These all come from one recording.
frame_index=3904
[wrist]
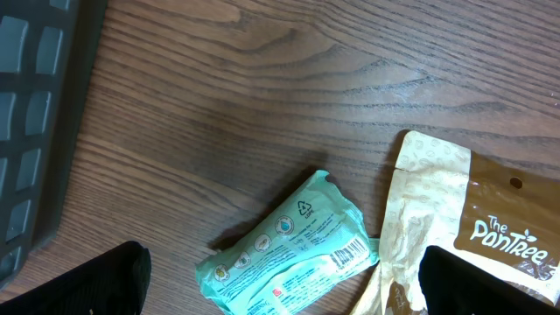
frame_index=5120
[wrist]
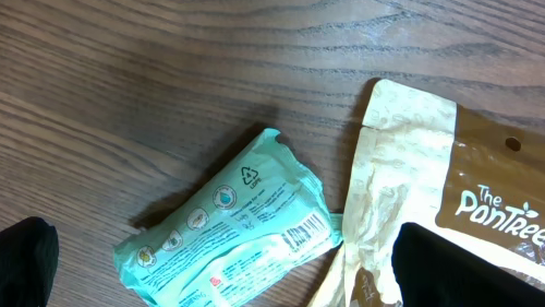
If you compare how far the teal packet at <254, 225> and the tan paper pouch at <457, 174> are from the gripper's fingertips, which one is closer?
the teal packet

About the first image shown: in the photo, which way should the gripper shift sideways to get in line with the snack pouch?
right

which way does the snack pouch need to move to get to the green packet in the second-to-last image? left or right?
left

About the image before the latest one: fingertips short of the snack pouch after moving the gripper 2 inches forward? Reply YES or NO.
YES

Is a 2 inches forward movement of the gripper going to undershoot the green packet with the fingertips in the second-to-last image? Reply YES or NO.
YES

